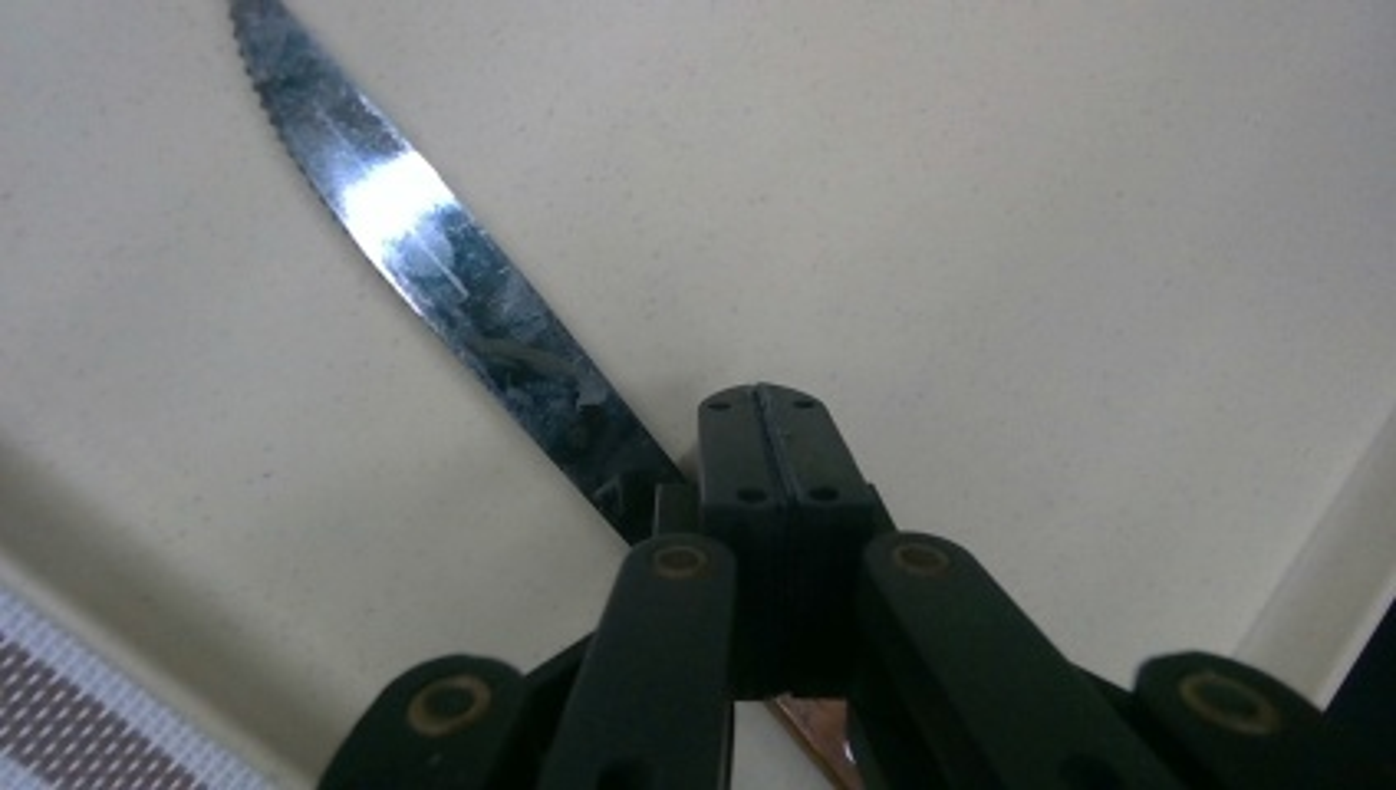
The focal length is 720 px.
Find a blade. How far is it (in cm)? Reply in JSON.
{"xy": [413, 228], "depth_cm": 11.6}
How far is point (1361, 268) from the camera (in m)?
0.156
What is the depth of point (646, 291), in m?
0.125
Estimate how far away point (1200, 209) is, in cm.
14.9
